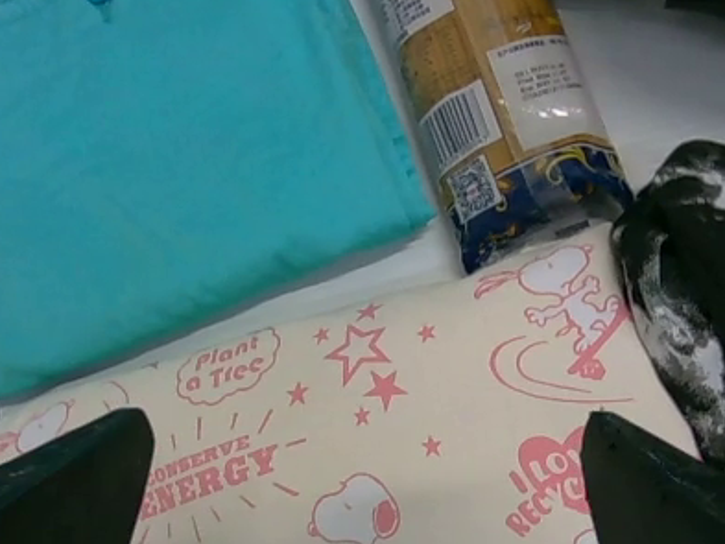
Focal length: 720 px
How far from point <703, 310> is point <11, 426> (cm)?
29.8
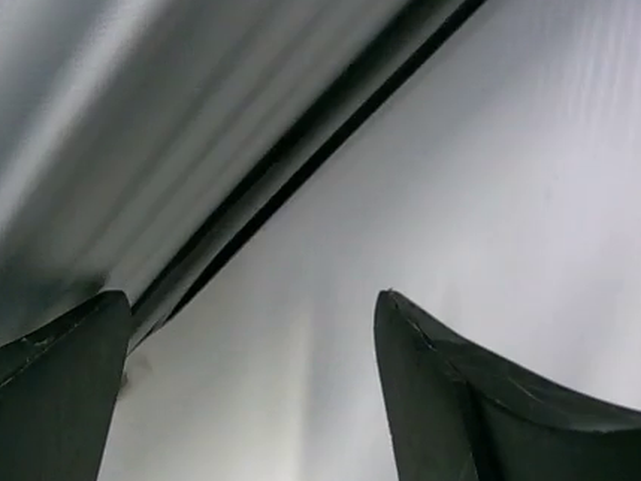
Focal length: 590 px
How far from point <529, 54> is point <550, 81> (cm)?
1.6
